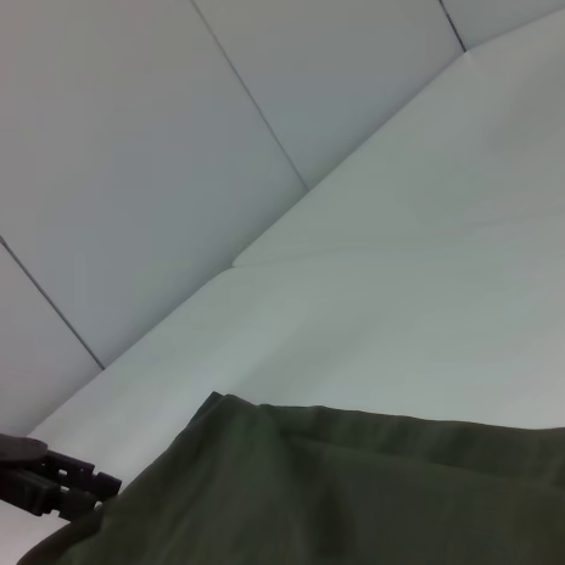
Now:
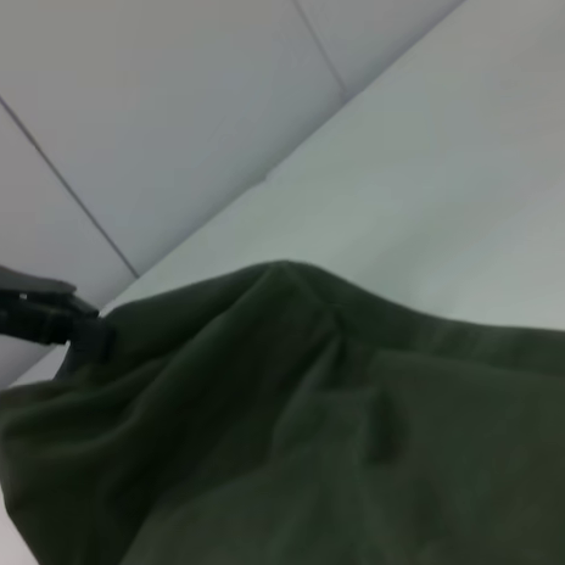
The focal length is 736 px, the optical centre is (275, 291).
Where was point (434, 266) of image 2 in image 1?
[382, 359]
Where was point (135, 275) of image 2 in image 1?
[101, 367]
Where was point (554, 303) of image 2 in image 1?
[489, 398]
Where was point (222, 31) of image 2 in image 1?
[185, 131]
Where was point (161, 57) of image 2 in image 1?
[126, 156]
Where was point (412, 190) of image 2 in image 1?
[364, 283]
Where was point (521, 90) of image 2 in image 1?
[463, 188]
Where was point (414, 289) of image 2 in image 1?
[364, 382]
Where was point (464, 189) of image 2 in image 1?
[411, 283]
